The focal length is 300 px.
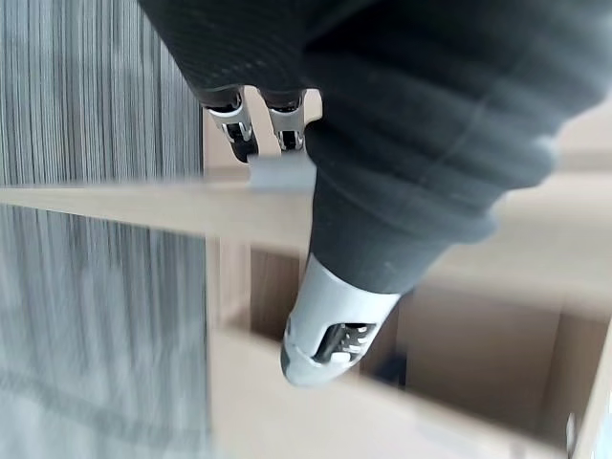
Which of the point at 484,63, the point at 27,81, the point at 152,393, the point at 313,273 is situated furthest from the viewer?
the point at 152,393

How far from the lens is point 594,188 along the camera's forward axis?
3.29 inches

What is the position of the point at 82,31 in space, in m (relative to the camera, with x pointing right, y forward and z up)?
(-0.405, 0.521, 0.377)

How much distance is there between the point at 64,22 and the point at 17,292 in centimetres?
46.2

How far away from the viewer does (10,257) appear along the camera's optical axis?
1.601ft

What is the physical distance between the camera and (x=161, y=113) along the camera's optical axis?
0.658 m

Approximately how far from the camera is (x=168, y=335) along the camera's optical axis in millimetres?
738

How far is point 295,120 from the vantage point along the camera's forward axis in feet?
0.455

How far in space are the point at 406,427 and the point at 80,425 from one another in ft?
2.073

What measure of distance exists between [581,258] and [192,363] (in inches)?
34.63

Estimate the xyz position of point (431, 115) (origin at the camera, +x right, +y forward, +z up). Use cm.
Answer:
(1.8, 4.6, 2.0)

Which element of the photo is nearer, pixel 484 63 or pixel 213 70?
pixel 484 63

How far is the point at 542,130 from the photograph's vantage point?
0.046 m

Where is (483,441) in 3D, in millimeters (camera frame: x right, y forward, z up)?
(239, 421, -276)

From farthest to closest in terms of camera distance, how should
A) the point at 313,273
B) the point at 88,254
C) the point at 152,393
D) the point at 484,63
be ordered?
the point at 152,393 → the point at 88,254 → the point at 313,273 → the point at 484,63

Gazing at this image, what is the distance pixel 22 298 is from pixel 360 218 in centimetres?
67.9

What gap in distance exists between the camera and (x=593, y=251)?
8.0cm

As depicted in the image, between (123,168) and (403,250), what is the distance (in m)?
0.700

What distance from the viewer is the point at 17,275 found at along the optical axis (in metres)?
0.498

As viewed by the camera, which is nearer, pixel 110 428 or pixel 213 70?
pixel 213 70

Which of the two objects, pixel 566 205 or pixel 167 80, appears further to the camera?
pixel 167 80

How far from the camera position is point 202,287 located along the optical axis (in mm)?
797

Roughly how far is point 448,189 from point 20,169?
673mm
